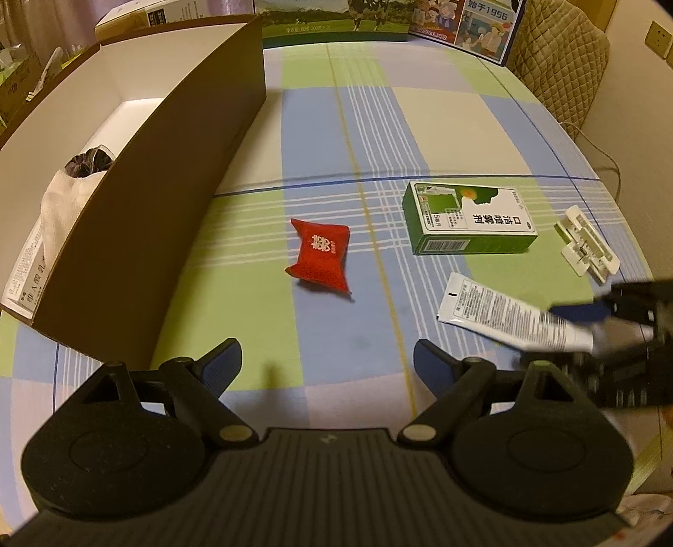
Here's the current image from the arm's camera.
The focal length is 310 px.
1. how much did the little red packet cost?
can't tell from the photo
2. what is distance of the long brown box seen at [168, 177] to the camera
(in centimeters)
About 18.0cm
3. how far away is point [282, 166] from the camera in this shot
(in centimeters)
About 28.1cm
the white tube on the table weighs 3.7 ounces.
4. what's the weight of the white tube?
it weighs 3.7 ounces.
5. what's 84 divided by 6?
it's 14
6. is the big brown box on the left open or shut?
it's open at the top.
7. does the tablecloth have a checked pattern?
yes, it does
